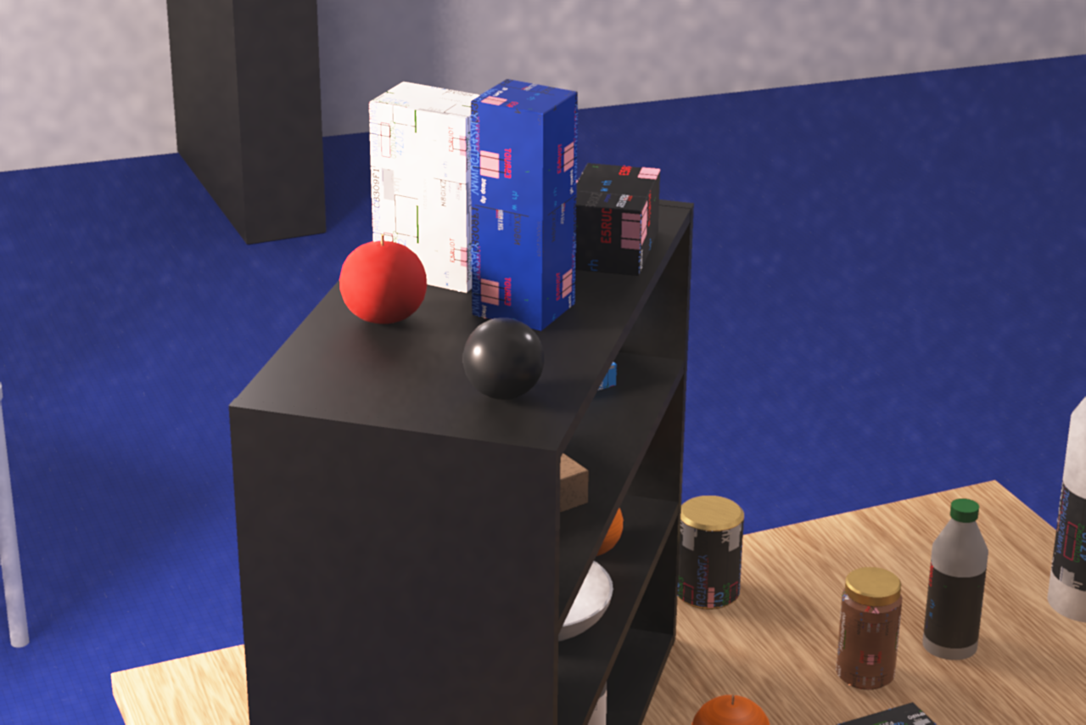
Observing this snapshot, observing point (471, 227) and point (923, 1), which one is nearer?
point (471, 227)

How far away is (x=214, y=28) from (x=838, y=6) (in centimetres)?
183.2

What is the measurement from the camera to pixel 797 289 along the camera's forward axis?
15.329 feet

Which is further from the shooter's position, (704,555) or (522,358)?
(704,555)

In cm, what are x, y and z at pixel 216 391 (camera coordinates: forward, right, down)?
(422.0, -63.6, 5.7)

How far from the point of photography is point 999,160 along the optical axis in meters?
5.372

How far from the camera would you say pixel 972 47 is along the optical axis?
598.9 centimetres

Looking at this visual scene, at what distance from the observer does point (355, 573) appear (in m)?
1.802

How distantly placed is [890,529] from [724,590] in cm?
28.0

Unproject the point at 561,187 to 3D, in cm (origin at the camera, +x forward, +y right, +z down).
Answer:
(186.6, 1.6, -15.1)

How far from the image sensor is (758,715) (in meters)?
2.149

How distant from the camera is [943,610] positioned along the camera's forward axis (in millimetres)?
2335

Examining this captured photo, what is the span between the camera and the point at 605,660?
203.3 centimetres

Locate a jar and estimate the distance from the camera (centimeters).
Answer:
[869,628], 226.5 centimeters

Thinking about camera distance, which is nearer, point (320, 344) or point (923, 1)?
point (320, 344)

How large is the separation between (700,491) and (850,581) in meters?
1.611

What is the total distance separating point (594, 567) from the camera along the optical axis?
2.110m

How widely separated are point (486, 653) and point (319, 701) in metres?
0.170
